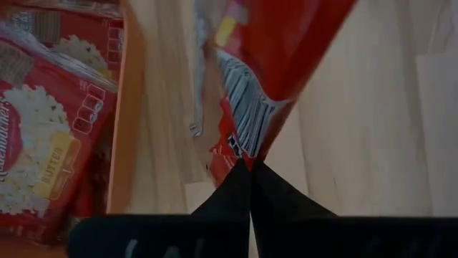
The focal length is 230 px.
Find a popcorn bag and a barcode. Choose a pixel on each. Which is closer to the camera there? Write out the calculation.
Popcorn bag: at (58, 96), depth ≈ 17.8 cm
Barcode: at (255, 108), depth ≈ 9.6 cm
Compare the depths: 9.6 < 17.8
Closer: barcode
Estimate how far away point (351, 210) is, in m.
0.26
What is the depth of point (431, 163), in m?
0.26
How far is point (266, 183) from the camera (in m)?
0.08
